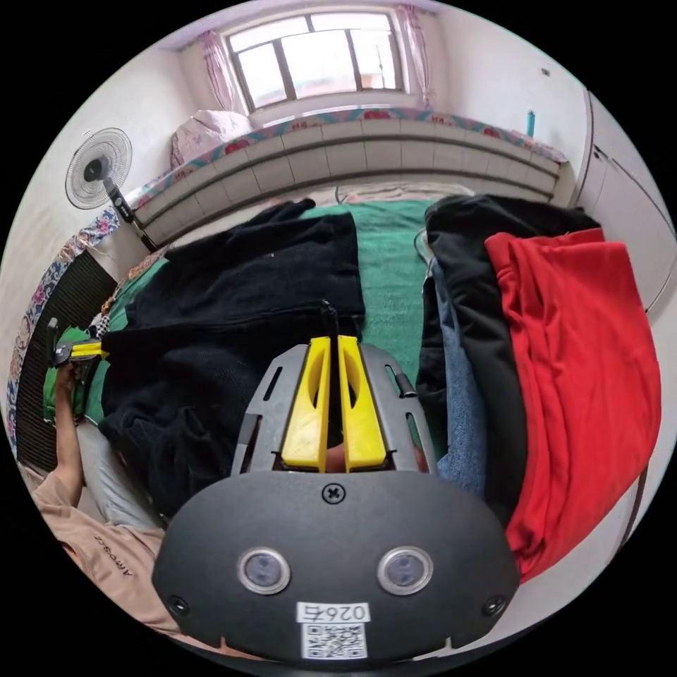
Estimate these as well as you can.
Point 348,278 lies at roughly 41 centimetres from the camera.
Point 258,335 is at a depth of 35 centimetres.
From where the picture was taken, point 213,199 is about 110 centimetres away.
